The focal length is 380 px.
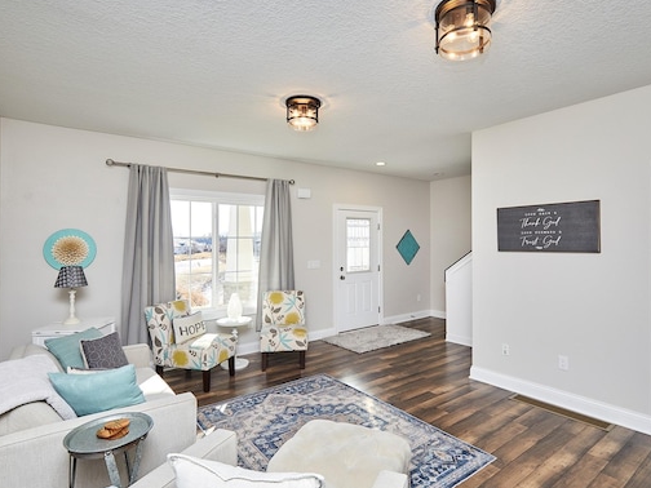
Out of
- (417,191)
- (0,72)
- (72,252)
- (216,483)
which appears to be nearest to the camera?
(216,483)

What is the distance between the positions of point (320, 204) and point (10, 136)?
355cm

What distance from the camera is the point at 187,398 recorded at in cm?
205

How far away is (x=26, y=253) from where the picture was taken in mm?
3654

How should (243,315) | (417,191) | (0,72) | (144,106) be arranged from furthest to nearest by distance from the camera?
(417,191)
(243,315)
(144,106)
(0,72)

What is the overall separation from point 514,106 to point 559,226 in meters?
1.12

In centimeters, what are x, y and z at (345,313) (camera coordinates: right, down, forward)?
(32, 109, 597)

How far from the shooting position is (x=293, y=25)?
201 centimetres

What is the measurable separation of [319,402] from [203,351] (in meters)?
1.22

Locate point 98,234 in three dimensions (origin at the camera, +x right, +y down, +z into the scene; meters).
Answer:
(-2.37, -0.10, 4.00)

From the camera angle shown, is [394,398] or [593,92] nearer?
[593,92]

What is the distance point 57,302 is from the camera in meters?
3.78

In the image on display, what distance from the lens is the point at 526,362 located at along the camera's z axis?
351cm

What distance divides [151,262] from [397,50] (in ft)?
10.9

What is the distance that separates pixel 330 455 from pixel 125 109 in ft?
10.4

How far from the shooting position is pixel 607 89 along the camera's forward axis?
2813 millimetres

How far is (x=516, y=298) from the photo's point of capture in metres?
3.58

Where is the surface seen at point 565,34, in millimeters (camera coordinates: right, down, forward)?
(1351, -1182, 2069)

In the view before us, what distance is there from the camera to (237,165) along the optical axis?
4873mm

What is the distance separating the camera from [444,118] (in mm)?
3473

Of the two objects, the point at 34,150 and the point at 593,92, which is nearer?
the point at 593,92

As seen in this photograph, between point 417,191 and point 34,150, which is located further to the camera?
point 417,191

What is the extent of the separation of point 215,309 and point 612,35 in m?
4.47
